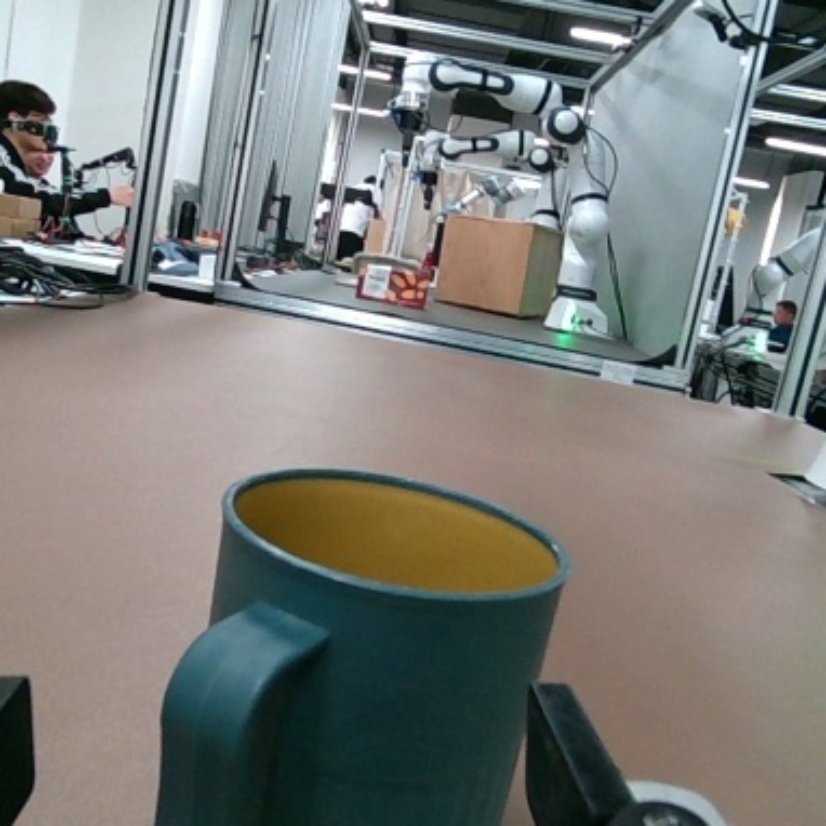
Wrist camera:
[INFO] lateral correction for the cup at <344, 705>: Right.
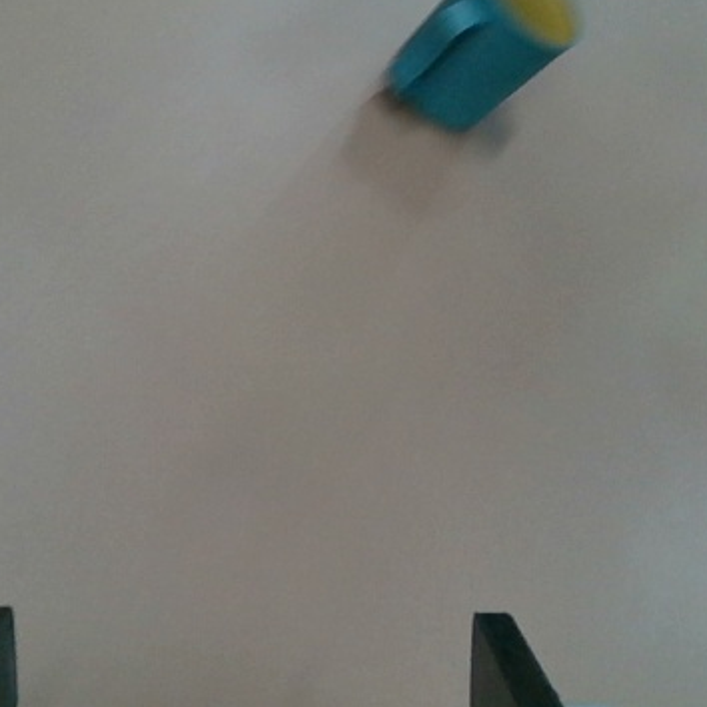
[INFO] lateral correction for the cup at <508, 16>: Right.
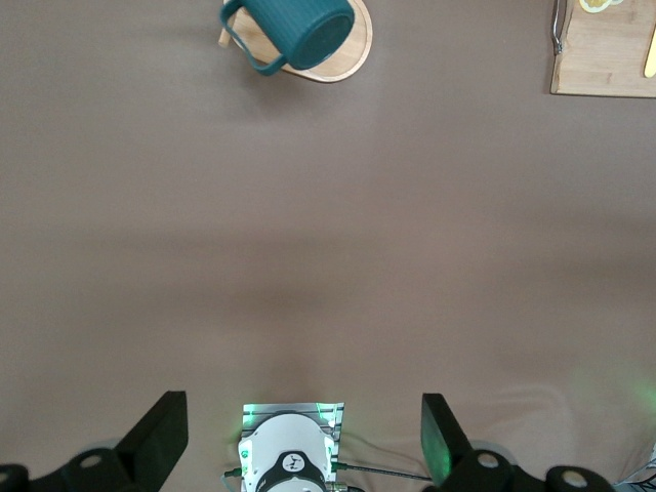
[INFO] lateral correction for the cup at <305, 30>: Left.
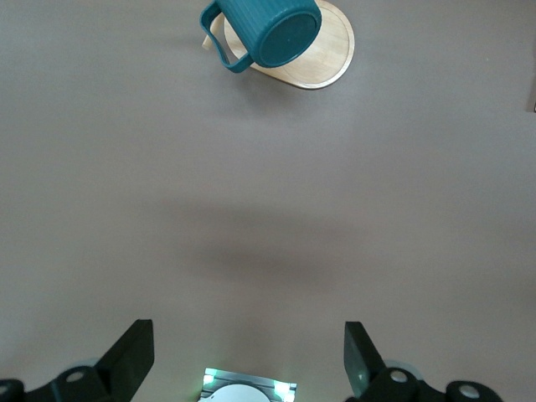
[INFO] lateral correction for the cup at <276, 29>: Right.
